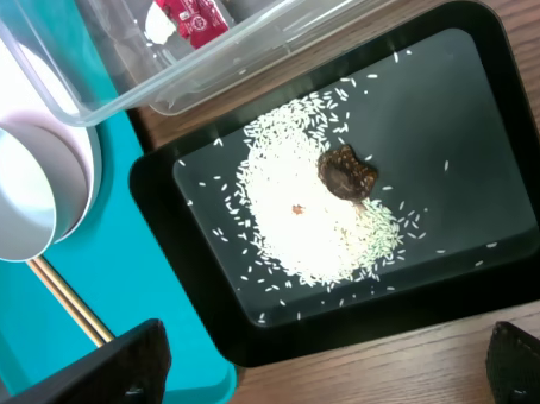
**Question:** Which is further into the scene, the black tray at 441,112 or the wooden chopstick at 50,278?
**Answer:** wooden chopstick

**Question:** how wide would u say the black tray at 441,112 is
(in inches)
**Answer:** 7.6

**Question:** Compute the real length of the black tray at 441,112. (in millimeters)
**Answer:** 271

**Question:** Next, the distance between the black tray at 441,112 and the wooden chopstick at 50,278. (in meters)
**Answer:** 0.399

